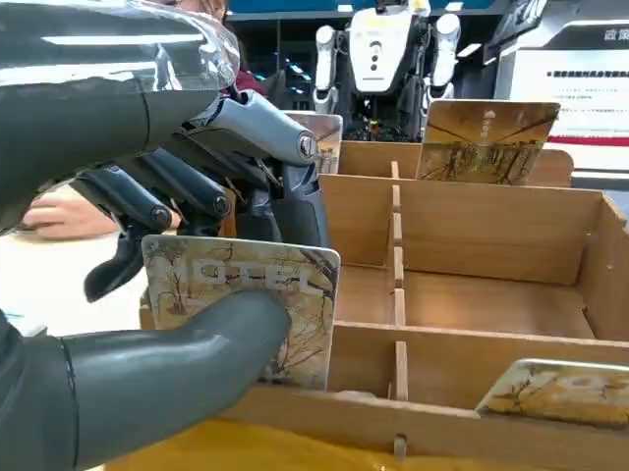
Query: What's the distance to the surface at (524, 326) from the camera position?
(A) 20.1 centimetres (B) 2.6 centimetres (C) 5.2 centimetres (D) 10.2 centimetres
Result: A
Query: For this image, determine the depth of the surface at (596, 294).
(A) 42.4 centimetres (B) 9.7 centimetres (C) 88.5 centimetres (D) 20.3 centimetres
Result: D
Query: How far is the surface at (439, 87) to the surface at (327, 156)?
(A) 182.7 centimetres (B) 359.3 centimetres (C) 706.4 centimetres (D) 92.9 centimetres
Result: A
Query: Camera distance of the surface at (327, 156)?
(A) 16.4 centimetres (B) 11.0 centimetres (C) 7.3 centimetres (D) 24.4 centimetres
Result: D
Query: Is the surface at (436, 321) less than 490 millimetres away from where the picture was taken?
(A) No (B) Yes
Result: B
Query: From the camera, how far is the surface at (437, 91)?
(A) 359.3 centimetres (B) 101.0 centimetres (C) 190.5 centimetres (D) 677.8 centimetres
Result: C
